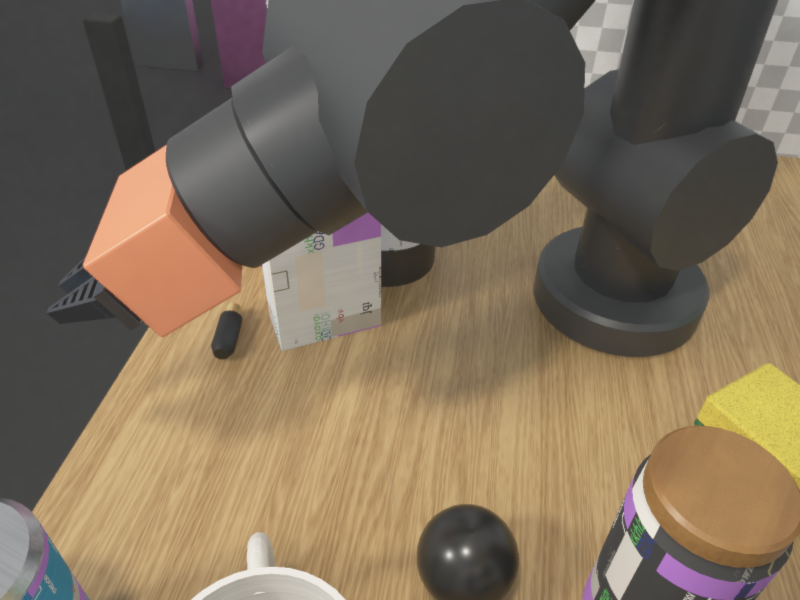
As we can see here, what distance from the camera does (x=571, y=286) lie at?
1.755ft

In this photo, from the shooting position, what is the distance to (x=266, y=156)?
0.908 ft

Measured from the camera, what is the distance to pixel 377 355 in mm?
522

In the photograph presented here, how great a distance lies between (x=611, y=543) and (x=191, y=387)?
12.28 inches

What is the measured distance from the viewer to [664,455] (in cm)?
29.2

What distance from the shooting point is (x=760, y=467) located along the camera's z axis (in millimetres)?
288

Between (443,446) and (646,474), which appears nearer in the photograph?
(646,474)

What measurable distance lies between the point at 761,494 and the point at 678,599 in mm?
59

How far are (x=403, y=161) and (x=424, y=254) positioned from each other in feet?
1.06

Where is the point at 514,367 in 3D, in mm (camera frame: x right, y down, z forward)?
(88, 52, 515)

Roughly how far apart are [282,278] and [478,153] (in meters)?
0.24

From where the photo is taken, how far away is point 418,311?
561 mm

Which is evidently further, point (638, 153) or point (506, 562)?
point (638, 153)

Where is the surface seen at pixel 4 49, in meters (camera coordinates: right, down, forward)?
(-1.836, -1.163, 3.098)

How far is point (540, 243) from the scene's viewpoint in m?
0.64

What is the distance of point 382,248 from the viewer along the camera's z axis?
0.56 meters

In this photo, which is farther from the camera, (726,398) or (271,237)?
(726,398)
